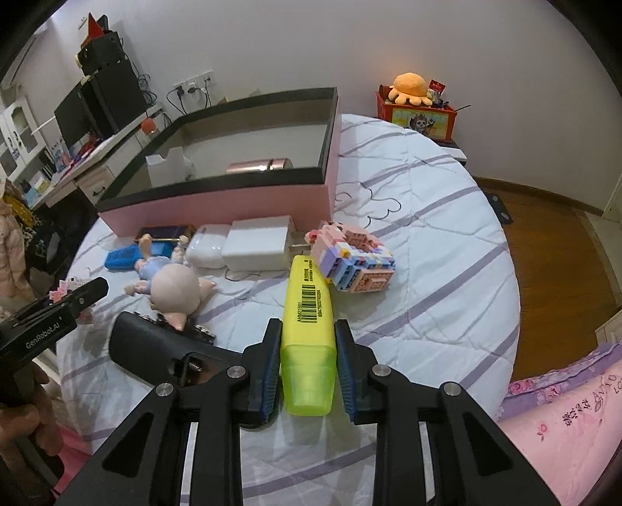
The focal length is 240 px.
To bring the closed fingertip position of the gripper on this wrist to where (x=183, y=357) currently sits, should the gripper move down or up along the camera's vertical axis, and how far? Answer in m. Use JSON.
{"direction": "down", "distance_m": 0.020}

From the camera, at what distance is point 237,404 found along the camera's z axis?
64 millimetres

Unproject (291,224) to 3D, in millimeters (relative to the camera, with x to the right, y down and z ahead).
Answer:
(-11, -33, 183)

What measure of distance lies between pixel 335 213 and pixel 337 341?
12.7 centimetres

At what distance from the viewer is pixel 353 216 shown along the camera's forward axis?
19.7 centimetres

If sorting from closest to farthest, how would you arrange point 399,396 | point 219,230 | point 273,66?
point 399,396 → point 219,230 → point 273,66

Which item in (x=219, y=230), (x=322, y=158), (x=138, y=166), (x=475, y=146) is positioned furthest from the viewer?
(x=475, y=146)

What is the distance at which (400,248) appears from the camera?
0.563 ft

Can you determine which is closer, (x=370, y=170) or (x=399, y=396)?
(x=399, y=396)

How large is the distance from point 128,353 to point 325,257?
0.16 m

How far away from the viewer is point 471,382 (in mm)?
108

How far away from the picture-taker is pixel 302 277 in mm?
140

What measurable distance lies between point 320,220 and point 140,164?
29.2cm

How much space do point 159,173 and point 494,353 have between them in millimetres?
360

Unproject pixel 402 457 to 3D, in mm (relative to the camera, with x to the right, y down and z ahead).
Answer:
(23, 46, 41)

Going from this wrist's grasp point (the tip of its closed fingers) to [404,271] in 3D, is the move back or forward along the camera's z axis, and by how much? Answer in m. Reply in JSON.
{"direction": "forward", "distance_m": 0.031}

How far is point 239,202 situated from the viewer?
0.594 ft

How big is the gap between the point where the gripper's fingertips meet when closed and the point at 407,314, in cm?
6.5

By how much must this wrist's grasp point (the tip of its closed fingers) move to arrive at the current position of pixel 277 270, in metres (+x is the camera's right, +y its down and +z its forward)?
(-0.022, -0.034, 0.049)

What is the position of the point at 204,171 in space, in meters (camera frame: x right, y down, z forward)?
(-0.135, -0.126, 0.281)

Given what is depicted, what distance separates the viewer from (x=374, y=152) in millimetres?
249

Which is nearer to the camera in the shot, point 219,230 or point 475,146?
point 219,230

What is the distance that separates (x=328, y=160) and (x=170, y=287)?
149 millimetres

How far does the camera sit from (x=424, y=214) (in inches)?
7.35

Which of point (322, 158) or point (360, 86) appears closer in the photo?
point (322, 158)

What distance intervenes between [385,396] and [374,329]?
0.254 ft

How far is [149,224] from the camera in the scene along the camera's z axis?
0.720 feet
